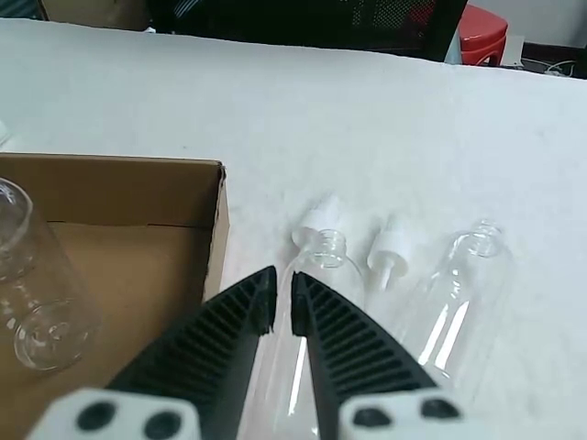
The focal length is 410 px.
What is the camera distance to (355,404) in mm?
77

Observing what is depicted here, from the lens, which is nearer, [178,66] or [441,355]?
[441,355]

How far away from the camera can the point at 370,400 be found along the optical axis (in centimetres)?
7.9

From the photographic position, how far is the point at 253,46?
477 millimetres

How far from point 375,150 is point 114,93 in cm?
25.6

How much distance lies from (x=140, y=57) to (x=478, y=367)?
436 millimetres

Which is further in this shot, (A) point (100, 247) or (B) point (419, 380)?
(A) point (100, 247)

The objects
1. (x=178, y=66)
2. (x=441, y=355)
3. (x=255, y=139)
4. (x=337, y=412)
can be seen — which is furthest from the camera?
(x=178, y=66)

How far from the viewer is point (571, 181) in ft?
1.126

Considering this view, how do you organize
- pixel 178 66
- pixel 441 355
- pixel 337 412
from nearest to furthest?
1. pixel 337 412
2. pixel 441 355
3. pixel 178 66

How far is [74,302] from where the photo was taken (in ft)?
0.795

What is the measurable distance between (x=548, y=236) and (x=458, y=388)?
0.146 meters

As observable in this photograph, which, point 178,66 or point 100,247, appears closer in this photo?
point 100,247

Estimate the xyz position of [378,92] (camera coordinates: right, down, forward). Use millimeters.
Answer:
(79, -131, 422)

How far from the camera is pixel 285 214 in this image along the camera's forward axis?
0.301 meters

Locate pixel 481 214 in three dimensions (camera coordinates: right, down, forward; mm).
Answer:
(135, -4, 311)

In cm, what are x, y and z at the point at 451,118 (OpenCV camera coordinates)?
(14.4, -9.7, 39.5)

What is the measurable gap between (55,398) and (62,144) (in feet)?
0.724

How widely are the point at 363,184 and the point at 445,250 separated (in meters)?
0.082

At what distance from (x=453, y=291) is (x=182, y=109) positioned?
28.4 centimetres

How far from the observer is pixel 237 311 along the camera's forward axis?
0.117 meters

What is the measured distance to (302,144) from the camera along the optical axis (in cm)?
35.9

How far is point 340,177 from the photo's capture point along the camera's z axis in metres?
0.332
